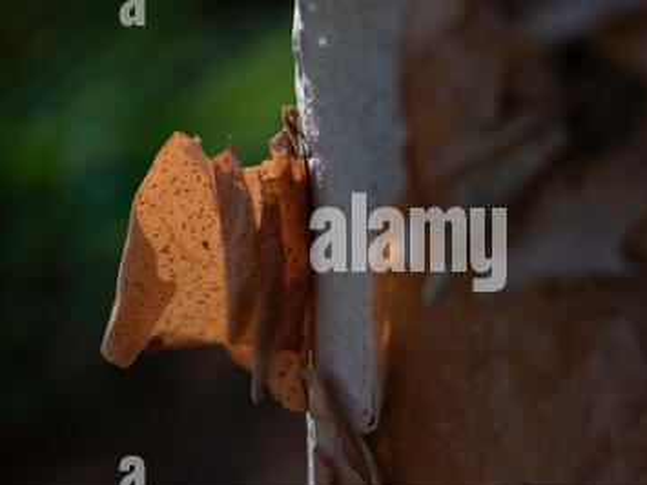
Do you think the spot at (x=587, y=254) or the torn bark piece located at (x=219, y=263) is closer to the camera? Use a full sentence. Of the spot at (x=587, y=254) and the torn bark piece located at (x=219, y=263), the lower depth value goes to the spot at (x=587, y=254).
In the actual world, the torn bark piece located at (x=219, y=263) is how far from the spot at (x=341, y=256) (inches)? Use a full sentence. The actual distance between the torn bark piece located at (x=219, y=263) and the spot at (x=341, y=256) is close to 2 inches.
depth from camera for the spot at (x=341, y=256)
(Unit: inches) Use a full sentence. Measured from the camera, the spot at (x=341, y=256) is 13 inches away.
